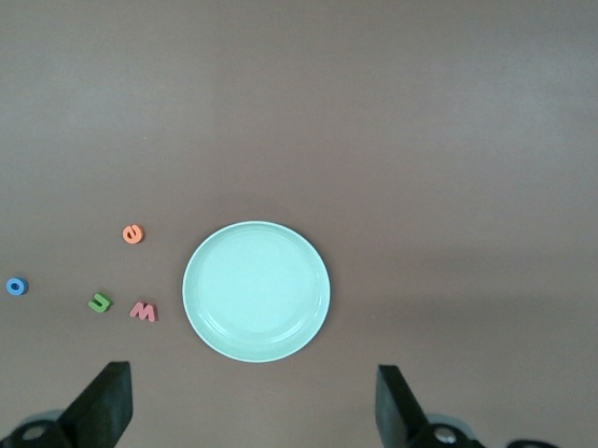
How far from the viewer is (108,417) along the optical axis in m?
0.13

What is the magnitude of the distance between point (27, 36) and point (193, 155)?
26.2 cm

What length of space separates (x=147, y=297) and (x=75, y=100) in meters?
0.28

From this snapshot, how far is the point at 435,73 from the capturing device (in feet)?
1.79

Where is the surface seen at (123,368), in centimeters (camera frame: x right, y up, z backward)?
(-6.2, -5.2, -14.6)

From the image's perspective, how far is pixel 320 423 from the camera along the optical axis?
620 mm

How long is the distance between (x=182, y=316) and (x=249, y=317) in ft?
0.31

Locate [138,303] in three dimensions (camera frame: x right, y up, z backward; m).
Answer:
(-0.228, -0.112, -0.582)

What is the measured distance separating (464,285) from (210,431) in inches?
16.90

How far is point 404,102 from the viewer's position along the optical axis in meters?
0.55

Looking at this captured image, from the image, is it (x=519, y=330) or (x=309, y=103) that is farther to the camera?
(x=519, y=330)

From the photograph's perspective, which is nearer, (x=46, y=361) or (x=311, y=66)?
(x=311, y=66)

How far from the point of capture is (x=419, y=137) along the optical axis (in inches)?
21.97

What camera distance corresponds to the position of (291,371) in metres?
0.61

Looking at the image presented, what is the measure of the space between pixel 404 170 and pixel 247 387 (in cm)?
38.2

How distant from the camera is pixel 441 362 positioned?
608 millimetres

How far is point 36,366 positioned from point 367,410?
1.617 ft

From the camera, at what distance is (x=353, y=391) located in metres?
0.61

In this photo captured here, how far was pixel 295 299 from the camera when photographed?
0.58 meters

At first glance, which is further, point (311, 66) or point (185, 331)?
point (185, 331)

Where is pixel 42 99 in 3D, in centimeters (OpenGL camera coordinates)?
(-34.0, 16.5, -53.6)
